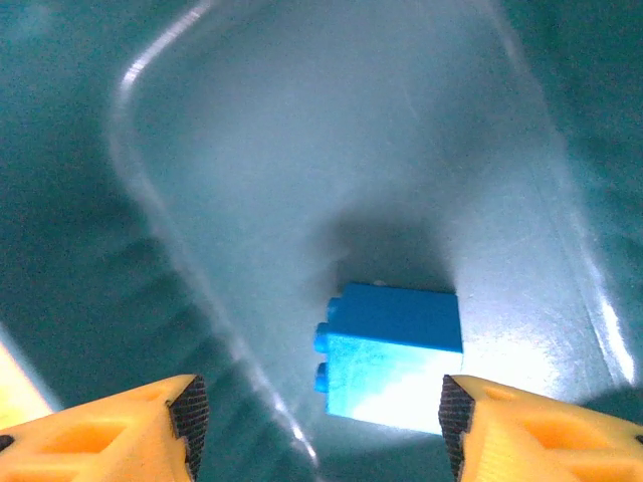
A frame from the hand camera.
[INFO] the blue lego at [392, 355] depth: 111 millimeters
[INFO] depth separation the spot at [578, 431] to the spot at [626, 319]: 52 millimeters
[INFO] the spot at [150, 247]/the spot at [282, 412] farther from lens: the spot at [282, 412]
